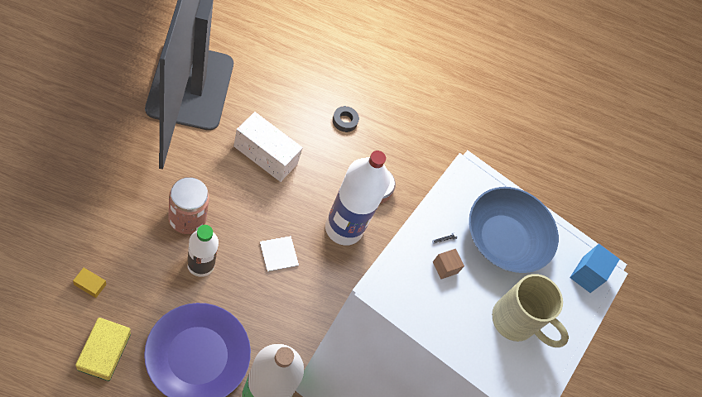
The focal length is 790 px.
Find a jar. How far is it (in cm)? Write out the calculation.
Pixel: (188, 205)
Edge pixels: (168, 204), (208, 206)
Size in the image = sqrt((208 - 168)**2 + (206 - 204)**2) = 40 px
True size ~ 7.9 cm
Depth = focal length * true size / size in the image = 790 * 7.9 / 40 = 156.0 cm
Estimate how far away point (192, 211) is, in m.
1.579
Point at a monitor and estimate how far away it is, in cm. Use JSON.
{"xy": [175, 73], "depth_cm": 147.2}
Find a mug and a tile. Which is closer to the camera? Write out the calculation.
Mug: pixel (536, 303), depth ~ 112.5 cm
Tile: pixel (279, 254), depth ~ 168.8 cm
Compare the depths: 112.5 < 168.8
Closer: mug
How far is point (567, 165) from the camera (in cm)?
197.4
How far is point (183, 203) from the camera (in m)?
1.571
